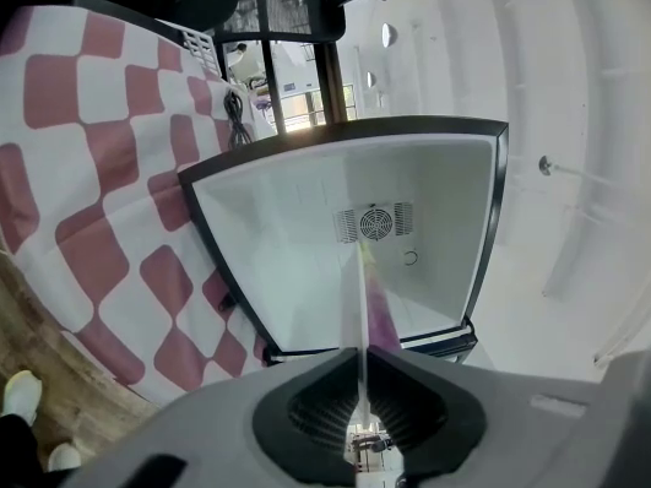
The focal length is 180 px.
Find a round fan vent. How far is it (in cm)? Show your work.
Location: (373, 220)
Opposite edges: (361, 217), (390, 231)
Apparent span = √((390 - 361)² + (231 - 217)²) = 32 px
True span ≈ 8.8 cm
Distance = focal length × true span / apparent span = 180 × 8.8 / 32 = 49.5 cm
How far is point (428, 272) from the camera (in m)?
0.501
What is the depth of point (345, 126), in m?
0.191
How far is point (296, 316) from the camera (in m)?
0.475
